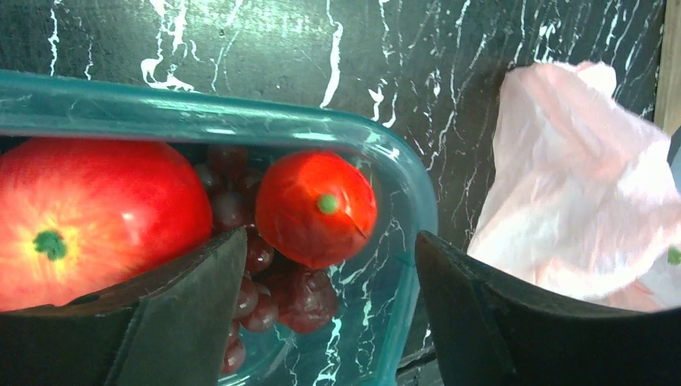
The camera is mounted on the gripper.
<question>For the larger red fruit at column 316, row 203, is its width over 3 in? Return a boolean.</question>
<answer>False</answer>
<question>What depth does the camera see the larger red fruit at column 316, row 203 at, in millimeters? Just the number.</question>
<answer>127</answer>
